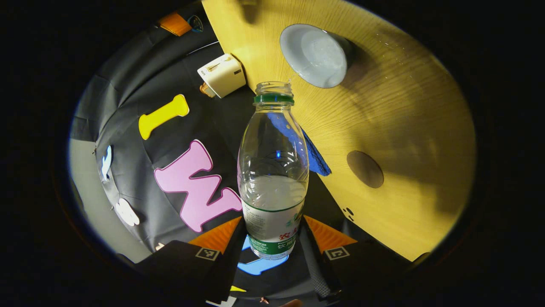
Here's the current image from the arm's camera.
How far does the camera sit from pixel (276,65)?
Answer:
0.266 m.
What is the true 3D distance from pixel (294,146) to pixel (365,109)?
Answer:
0.137 m.
Compute the depth of pixel (353,124) in camera coordinates.
Answer:
0.198 m.
Pixel (294,146) — depth?
Answer:
0.101 m.
Tell me the distance from the viewpoint to pixel (365,109).
Answer:
0.151 m.
